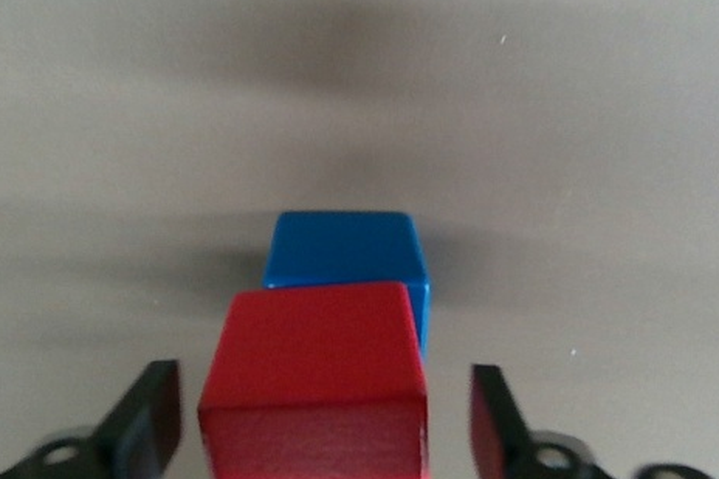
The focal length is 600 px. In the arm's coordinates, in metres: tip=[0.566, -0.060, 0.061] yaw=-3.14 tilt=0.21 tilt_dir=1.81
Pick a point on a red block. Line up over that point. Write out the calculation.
Red block: pixel (312, 413)
Where the gripper would land: (330, 386)
Offset right in the picture ≈ -0.003 m
Offset up in the picture ≈ 0.021 m (measured parallel to the ground, though from here the point appears below the landing spot)
Picture right, in the arm's axes = (cos(yaw), sin(yaw)) = (cos(-3.14), sin(-3.14)) = (-1.000, -0.002)
Picture up, in the arm's axes = (-sin(yaw), cos(yaw)) = (0.002, -1.000)
Move = offset right · picture right + offset up · picture up = -0.003 · (-1.000, -0.002) + 0.021 · (0.002, -1.000) = (0.003, -0.021) m
New position = tip + move = (0.566, -0.060) + (0.003, -0.021) = (0.569, -0.081) m
Distance to move = √(0.003² + (-0.021)²) = 0.021 m
Lined up to begin with (within 0.02 m)? 0.021 ≥ 0.02, so no
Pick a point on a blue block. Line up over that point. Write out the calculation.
Blue block: pixel (319, 247)
Where the gripper would land: (330, 386)
Offset right in the picture ≈ -0.002 m
Offset up in the picture ≈ 0.023 m
Picture right, in the arm's axes = (cos(yaw), sin(yaw)) = (cos(-3.14), sin(-3.14)) = (-1.000, -0.002)
Picture up, in the arm's axes = (-sin(yaw), cos(yaw)) = (0.002, -1.000)
Move = offset right · picture right + offset up · picture up = -0.002 · (-1.000, -0.002) + 0.023 · (0.002, -1.000) = (0.002, -0.023) m
New position = tip + move = (0.566, -0.060) + (0.002, -0.023) = (0.568, -0.083) m
Distance to move = √(0.002² + (-0.023)²) = 0.023 m
Lined up to begin with (within 0.02 m)? 0.023 ≥ 0.02, so no
